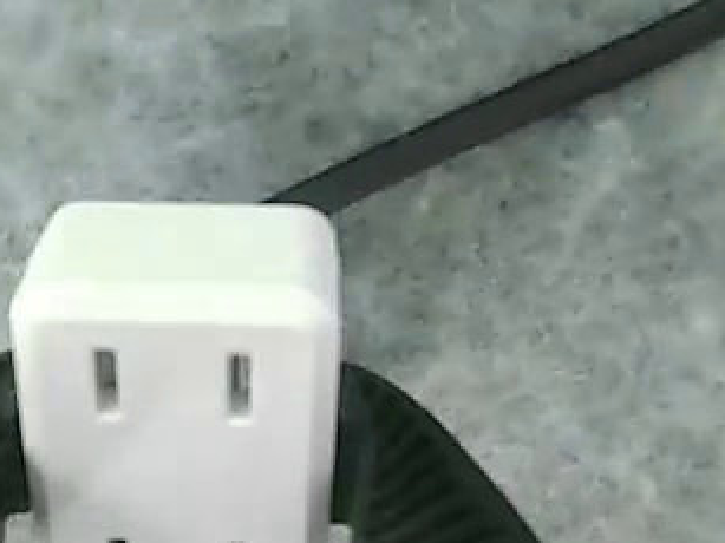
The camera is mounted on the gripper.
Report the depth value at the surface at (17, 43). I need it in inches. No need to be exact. 5 in.
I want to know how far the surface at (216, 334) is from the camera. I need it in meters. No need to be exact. 0.10 m.
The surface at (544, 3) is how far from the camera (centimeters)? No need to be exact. 14 cm.
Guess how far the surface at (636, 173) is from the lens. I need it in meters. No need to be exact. 0.15 m.
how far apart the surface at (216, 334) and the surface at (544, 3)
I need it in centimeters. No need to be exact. 7 cm.
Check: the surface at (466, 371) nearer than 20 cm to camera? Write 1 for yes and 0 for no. 1
